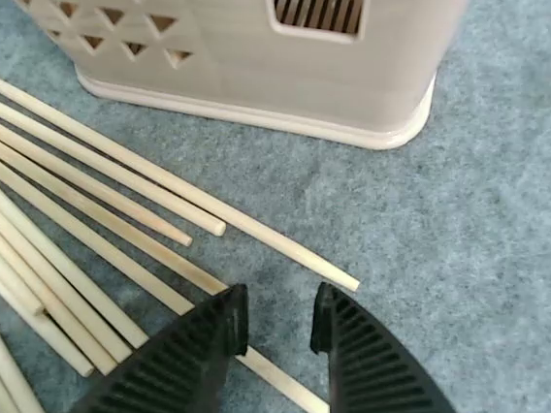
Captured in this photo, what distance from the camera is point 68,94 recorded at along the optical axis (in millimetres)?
183

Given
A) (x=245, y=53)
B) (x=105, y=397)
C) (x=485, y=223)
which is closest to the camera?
(x=105, y=397)

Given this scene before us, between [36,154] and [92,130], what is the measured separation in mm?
23

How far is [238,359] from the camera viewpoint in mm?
143

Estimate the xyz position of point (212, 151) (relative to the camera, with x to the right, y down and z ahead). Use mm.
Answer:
(-24, -21, 169)

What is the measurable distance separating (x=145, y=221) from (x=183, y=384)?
0.275 ft

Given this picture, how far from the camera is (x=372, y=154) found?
16.3 cm

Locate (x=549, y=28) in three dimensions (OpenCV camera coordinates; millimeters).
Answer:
(107, -70, 172)

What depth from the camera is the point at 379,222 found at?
0.507 feet

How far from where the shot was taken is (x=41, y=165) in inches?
6.78

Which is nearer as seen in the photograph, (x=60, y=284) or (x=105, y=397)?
(x=105, y=397)

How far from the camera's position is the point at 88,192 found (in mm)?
166

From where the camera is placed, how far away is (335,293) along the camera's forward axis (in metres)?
0.124

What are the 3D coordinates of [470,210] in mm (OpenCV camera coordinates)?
(68, 2, 153)

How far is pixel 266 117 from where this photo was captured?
16.6cm

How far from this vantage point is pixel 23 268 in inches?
6.08

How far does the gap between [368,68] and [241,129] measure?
0.063 metres

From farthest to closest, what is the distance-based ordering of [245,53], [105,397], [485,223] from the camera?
[485,223], [245,53], [105,397]

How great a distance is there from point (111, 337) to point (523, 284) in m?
0.138

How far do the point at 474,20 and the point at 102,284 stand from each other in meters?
0.175

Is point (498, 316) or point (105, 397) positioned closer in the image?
point (105, 397)

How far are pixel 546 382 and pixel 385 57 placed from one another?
11.0cm

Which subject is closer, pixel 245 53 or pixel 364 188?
pixel 245 53
